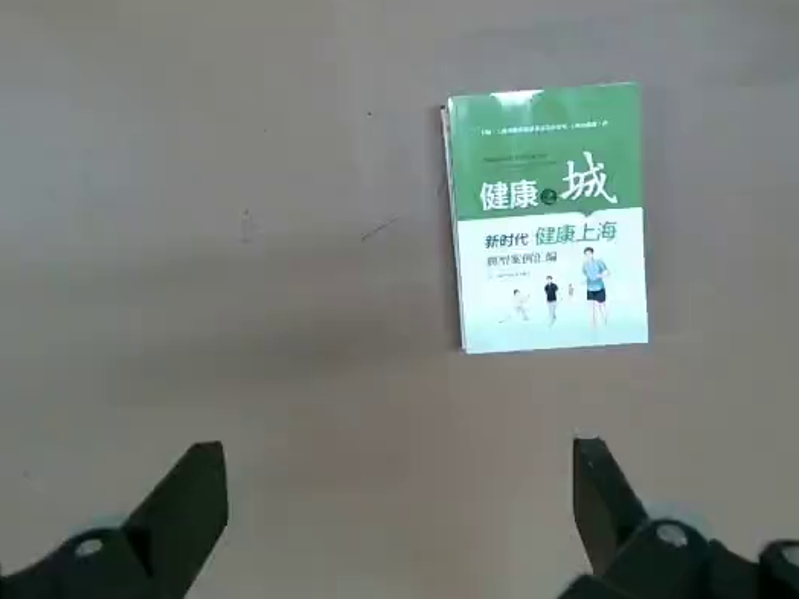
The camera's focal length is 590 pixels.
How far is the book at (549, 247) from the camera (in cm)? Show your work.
Physical span ≈ 23.7 cm
Endpoints: (540, 90), (556, 346)
Span in the image = √((556 − 540)² + (346 − 90)²) = 256 px
Depth = focal length × physical span ÷ span in the image = 590 × 23.7 ÷ 256 = 54.6 cm
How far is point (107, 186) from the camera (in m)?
0.579
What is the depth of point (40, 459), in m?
0.611
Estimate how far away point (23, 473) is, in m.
0.612
